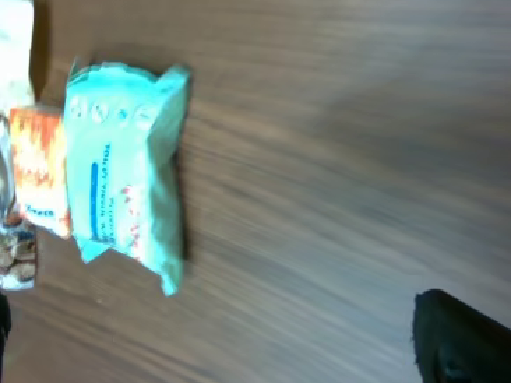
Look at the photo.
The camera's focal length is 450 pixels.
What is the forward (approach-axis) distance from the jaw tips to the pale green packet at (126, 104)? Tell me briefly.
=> The axial distance from the jaws to the pale green packet at (126, 104) is 147 millimetres.
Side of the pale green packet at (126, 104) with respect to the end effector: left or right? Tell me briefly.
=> Relative to the end effector, the pale green packet at (126, 104) falls on the left.
